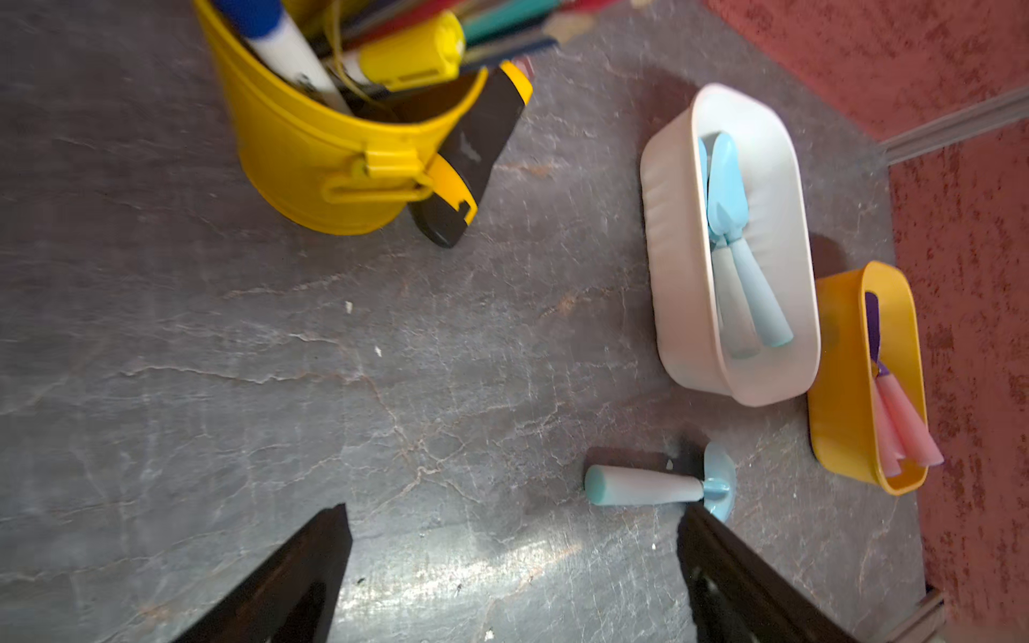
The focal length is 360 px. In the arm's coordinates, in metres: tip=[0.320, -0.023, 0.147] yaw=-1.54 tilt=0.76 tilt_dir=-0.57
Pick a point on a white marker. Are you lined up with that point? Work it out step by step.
White marker: at (290, 54)
Going straight down, the gripper lands at: (400, 439)
Offset right in the picture ≈ -0.060 m
Offset up in the picture ≈ 0.128 m
Picture right, in the arm's axes = (cos(yaw), sin(yaw)) = (cos(-1.54), sin(-1.54)) = (0.031, -1.000)
Picture up, in the arm's axes = (-sin(yaw), cos(yaw)) = (1.000, 0.031)
Move = offset right × picture right + offset up × picture up = -0.060 × (0.031, -1.000) + 0.128 × (1.000, 0.031) = (0.126, 0.064) m
Target = tip + move = (0.320, -0.023) + (0.126, 0.064) = (0.446, 0.041) m
Length of the move = √(0.126² + 0.064²) = 0.141 m
Lined up (within 0.02 m)? 0.141 ≥ 0.02, so no
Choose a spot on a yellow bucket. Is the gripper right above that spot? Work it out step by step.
Yellow bucket: at (296, 156)
Going straight down, the gripper lands at: (400, 439)
Offset right in the picture ≈ -0.059 m
Offset up in the picture ≈ 0.111 m
Picture right, in the arm's axes = (cos(yaw), sin(yaw)) = (cos(-1.54), sin(-1.54)) = (0.031, -1.000)
Picture up, in the arm's axes = (-sin(yaw), cos(yaw)) = (1.000, 0.031)
Move = offset right × picture right + offset up × picture up = -0.059 × (0.031, -1.000) + 0.111 × (1.000, 0.031) = (0.109, 0.062) m
Target = tip + move = (0.320, -0.023) + (0.109, 0.062) = (0.429, 0.039) m
Length of the move = √(0.109² + 0.062²) = 0.125 m
Lined up (within 0.02 m)? 0.125 ≥ 0.02, so no
